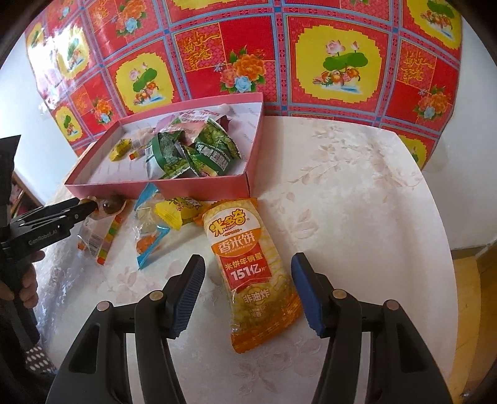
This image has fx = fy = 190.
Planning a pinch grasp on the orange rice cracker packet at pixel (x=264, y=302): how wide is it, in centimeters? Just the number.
3.5

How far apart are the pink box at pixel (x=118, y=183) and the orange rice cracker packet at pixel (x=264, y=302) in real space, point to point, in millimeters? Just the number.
170

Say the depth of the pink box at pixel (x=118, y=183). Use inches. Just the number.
6.1

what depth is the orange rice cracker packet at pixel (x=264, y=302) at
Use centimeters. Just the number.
9.5

